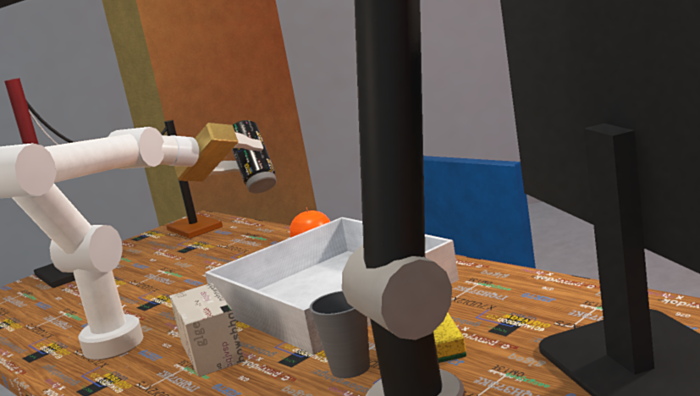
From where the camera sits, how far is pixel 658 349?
3.044ft

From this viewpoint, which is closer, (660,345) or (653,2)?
(653,2)

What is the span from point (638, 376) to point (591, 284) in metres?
0.280

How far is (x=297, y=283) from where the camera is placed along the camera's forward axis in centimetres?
135.6

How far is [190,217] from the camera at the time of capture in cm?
178.0

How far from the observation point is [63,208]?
1127 millimetres

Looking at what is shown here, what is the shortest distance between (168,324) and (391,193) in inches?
24.58

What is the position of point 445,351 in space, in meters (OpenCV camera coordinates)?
(0.119, 0.191, 1.006)

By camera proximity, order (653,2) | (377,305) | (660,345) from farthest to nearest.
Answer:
(660,345)
(377,305)
(653,2)

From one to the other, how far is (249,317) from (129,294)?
1.131 feet

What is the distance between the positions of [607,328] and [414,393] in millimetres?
241

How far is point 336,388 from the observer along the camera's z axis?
99.3 cm

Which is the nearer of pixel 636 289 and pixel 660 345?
pixel 636 289

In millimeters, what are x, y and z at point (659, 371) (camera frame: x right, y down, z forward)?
(338, 189, 882)

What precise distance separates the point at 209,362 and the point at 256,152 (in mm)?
582

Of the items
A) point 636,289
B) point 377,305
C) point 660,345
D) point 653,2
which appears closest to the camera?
point 653,2

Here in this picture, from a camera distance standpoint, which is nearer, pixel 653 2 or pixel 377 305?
pixel 653 2

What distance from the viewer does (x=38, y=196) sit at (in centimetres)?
109.4

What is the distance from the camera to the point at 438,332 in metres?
1.029

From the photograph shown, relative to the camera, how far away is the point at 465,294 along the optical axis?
1194mm

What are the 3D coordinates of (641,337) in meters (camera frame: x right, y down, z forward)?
(0.315, 0.151, 0.875)

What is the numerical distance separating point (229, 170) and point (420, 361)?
85.6 cm

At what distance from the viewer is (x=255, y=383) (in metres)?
1.044
